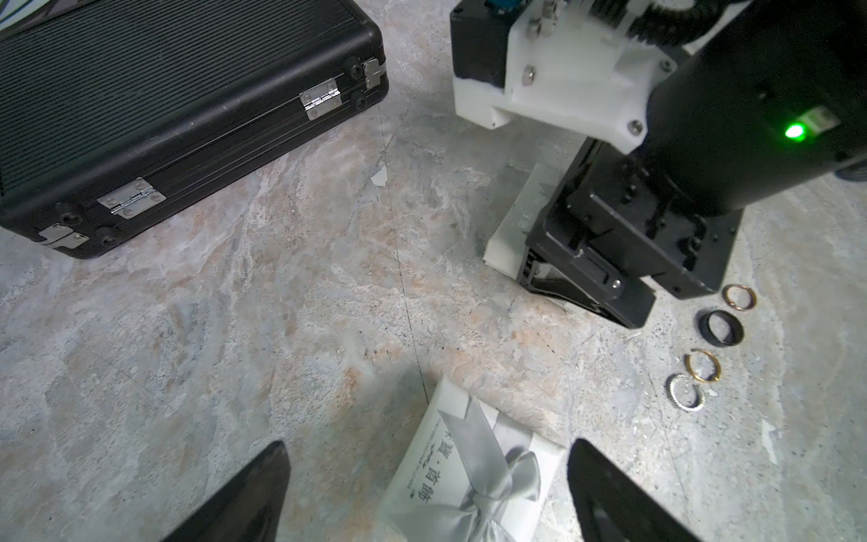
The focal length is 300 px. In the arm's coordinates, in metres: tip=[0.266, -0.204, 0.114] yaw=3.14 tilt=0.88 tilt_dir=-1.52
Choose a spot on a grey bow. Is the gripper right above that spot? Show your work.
Grey bow: pixel (489, 468)
Spot straight below the gripper: (436, 436)
Error right in the picture ≈ 0.025 m
Error up in the picture ≈ -0.014 m
Picture right, in the arm's axes = (cos(yaw), sin(yaw)) = (cos(3.14), sin(3.14)) = (-1.000, 0.002)
Picture up, in the arm's axes = (-sin(yaw), cos(yaw)) = (-0.002, -1.000)
Move = error right * picture right + error up * picture up = 0.025 * (-1.000, 0.002) + (-0.014) * (-0.002, -1.000) = (-0.025, 0.014) m
Goal = tip + move = (0.266, -0.204) + (-0.025, 0.014) = (0.241, -0.190) m
Distance to move = sqrt((-0.025)^2 + 0.014^2) = 0.029 m
Lined up (within 0.02 m)? 0.029 >= 0.02, so no
